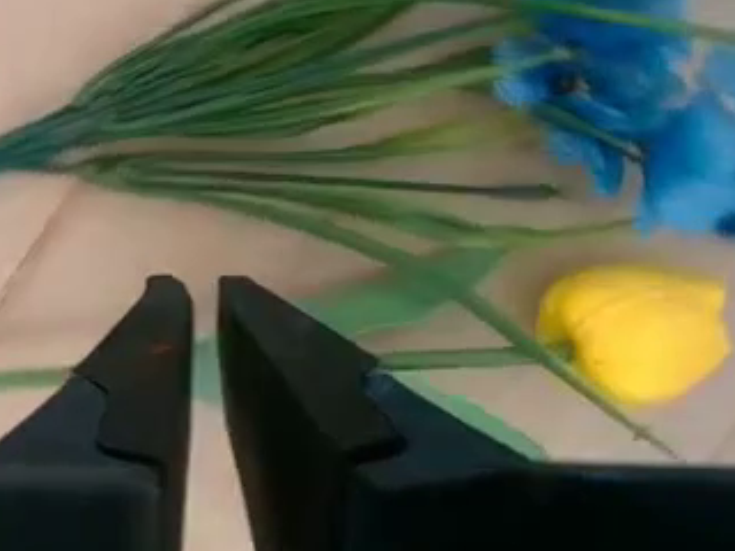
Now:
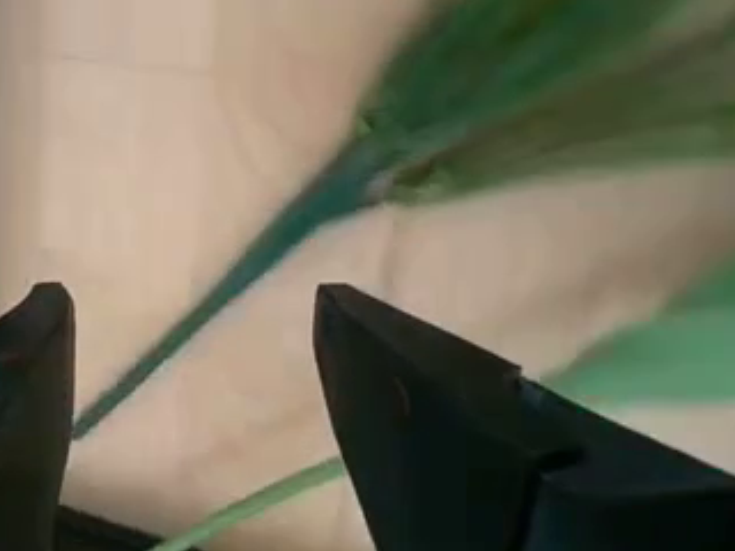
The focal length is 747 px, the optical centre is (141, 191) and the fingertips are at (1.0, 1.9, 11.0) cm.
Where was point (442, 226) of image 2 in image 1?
[106, 209]
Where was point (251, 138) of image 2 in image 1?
out of view
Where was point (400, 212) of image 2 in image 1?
[78, 185]
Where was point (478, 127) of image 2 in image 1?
[167, 144]
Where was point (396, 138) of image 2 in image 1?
[103, 122]
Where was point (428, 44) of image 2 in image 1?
[166, 55]
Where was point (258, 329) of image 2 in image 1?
out of view
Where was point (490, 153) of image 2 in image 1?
[168, 169]
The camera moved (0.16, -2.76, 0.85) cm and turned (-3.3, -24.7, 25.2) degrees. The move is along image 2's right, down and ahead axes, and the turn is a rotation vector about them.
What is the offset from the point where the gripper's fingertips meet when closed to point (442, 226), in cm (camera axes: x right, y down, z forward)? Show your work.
Match in image 1: (106, 209)
Lens distortion: small
Without the rotation = (106, 209) rotated by (3.3, 24.7, -25.2) degrees = (434, 106)
Parallax in y = 106 - 226 = -120 px
Pixels from centre = 106 - 191 = -85 px
Depth = (focal length × move down - pixels from centre × move ahead) / parallax = (747 × (-2.76) - (-85) × 0.85) / (-120) = (-2061.72 - (-72.25)) / (-120) = -1989.47 / (-120) = 16.6 cm
Right of the camera = (x - centre x) × depth / focal length = (442 - 141) × 16.6 / 747 = 6.7 cm
Down from the camera = (y - centre y) × depth / focal length = (226 - 191) × 16.6 / 747 = 0.8 cm
From the fingertips = (right, down, depth) - fingertips = (6.7, 0.8, 16.6) - (1.0, 1.9, 11.0) = (5.7, -1.1, 5.6) cm
Between the fingers? no
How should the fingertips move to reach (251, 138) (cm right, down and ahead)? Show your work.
Match in image 1: out of view, so can't triangulate
Estimated depth ≈ 18.2 cm
Right of the camera = (x - centre x) × depth / focal length = (251 - 141) × 18.2 / 747 = 2.7 cm
Down from the camera = (y - centre y) × depth / focal length = (138 - 191) × 18.2 / 747 = -1.3 cm
From the fingertips = (right, down, depth) - fingertips = (2.7, -1.3, 18.2) - (1.0, 1.9, 11.0) = (1.7, -3.2, 7.2) cm
Between the fingers? no
